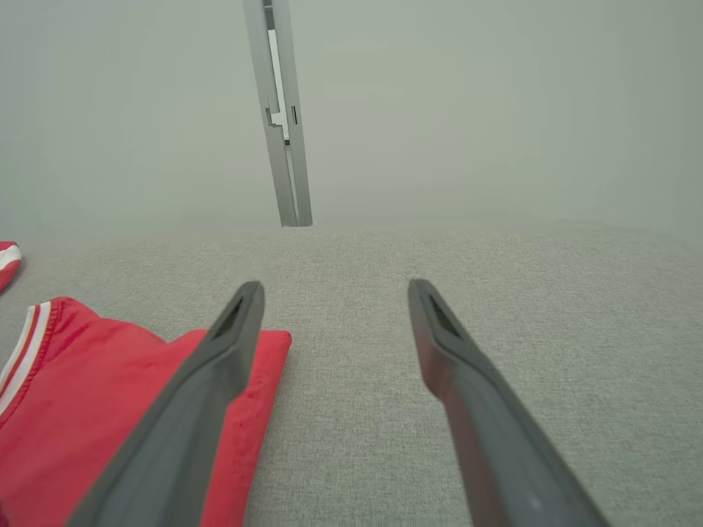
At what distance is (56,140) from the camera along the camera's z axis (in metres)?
0.774

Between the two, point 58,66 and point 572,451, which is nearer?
point 572,451

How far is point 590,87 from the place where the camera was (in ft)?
2.261

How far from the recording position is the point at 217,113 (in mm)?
736

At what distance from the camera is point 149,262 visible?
0.438 meters

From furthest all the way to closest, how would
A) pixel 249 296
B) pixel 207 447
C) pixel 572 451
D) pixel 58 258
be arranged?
pixel 58 258 > pixel 572 451 > pixel 249 296 > pixel 207 447

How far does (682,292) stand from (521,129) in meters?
0.478

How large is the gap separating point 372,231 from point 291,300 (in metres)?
0.174

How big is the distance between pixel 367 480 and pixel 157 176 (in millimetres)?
829

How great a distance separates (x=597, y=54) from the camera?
2.171 feet

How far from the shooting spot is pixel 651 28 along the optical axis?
637 millimetres

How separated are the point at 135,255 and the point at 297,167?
0.424 metres

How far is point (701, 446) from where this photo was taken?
8.66 inches

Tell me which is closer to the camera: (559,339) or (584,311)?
(559,339)

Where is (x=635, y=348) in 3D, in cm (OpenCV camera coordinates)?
(21.6, 6.4, 28.8)

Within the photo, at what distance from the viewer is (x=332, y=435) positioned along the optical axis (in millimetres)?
231

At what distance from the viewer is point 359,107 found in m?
0.723

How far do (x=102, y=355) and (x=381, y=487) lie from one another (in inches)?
8.13

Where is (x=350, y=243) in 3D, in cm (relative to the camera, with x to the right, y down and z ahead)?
(-0.2, -2.5, 45.3)

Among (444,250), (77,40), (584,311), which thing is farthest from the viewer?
(77,40)

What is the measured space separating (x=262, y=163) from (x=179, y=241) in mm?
360

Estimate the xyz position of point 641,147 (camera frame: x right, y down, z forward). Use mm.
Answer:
(568, -228, 739)

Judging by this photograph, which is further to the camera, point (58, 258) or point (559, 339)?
point (58, 258)
